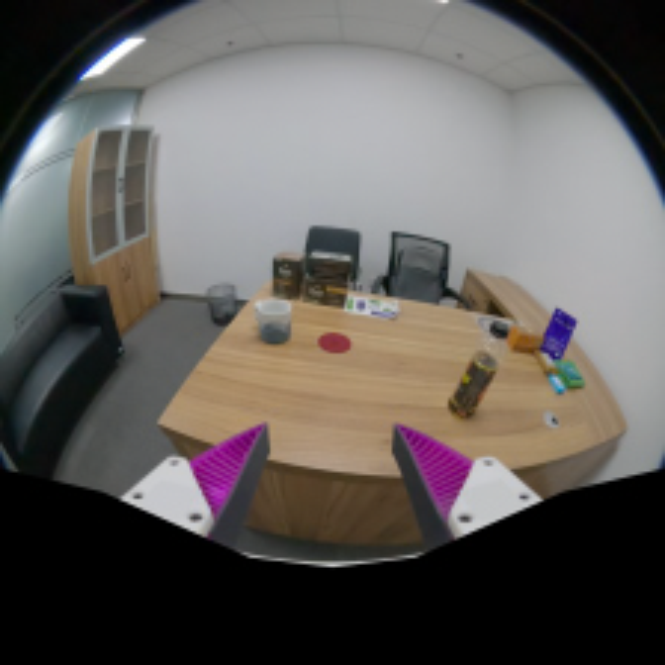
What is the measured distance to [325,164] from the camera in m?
1.67

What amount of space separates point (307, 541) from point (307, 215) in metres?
2.10

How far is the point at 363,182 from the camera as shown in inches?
67.74

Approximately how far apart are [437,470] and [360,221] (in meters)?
2.02

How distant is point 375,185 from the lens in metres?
1.72

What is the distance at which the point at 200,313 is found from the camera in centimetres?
215.6

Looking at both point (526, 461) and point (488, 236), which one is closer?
point (526, 461)

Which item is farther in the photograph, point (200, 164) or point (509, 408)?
point (200, 164)

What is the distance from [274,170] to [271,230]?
1.651 feet

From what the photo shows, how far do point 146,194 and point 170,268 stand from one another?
84.2 cm

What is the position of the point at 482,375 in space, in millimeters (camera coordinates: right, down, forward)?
(299, 90, 457)

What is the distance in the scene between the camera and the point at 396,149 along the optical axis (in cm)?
154.8

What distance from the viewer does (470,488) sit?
7.2cm

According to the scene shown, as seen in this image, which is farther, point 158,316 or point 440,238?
point 158,316

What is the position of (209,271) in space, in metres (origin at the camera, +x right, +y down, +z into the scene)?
(-1.173, -0.558, 2.196)

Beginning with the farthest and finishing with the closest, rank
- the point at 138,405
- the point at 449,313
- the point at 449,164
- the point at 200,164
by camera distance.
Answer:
the point at 200,164 → the point at 449,164 → the point at 138,405 → the point at 449,313

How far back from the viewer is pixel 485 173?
4.975 ft

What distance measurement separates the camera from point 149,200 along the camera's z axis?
1730 millimetres

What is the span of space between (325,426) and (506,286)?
64.15 inches

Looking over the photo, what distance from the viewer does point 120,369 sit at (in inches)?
54.77

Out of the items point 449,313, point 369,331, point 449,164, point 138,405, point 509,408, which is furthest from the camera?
point 449,164

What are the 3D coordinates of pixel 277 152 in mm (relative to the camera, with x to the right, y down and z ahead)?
(-439, -1381, 1626)

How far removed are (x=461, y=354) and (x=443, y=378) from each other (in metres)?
0.16
